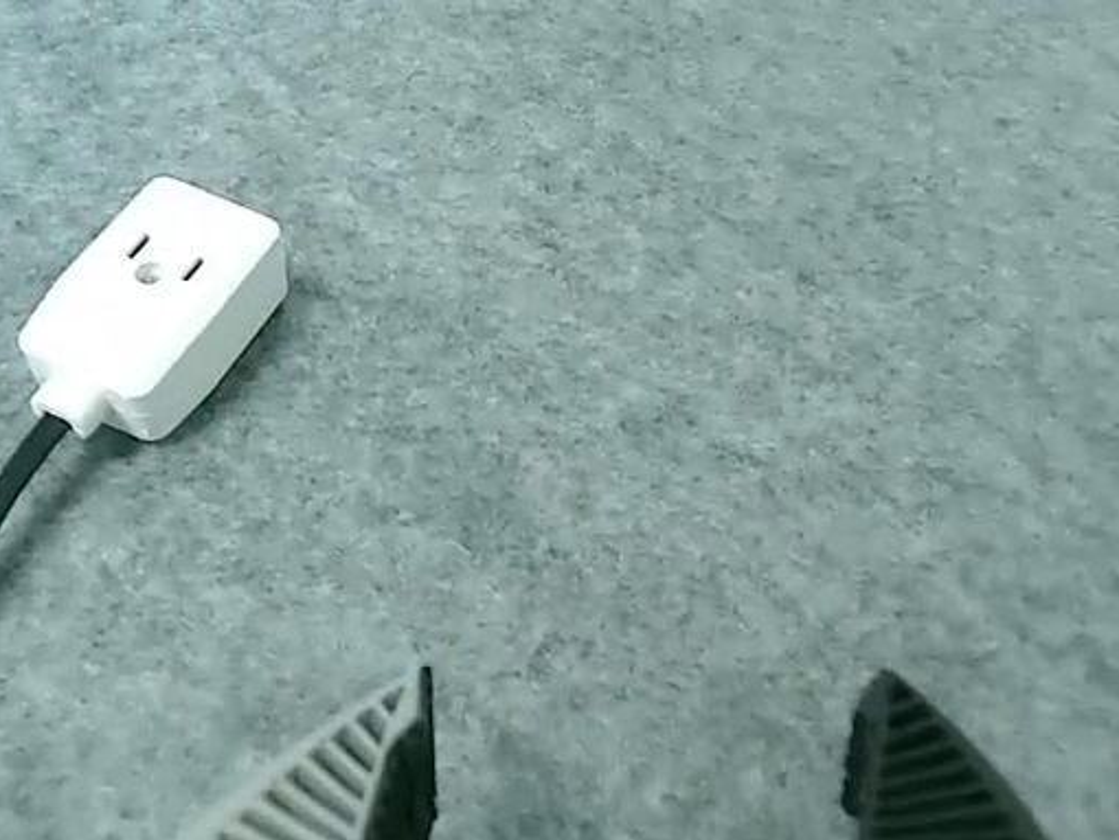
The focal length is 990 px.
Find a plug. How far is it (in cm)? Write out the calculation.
Position in the image: (167, 297)
Edges: (65, 420), (238, 205)
Size in the image = √((238 - 65)² + (420 - 205)²) = 276 px
Real size ≈ 5.3 cm
Distance = focal length · real size / size in the image = 990 · 5.3 / 276 = 19.0 cm
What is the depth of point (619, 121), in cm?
26.9
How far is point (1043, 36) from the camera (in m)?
0.324
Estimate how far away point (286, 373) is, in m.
0.209
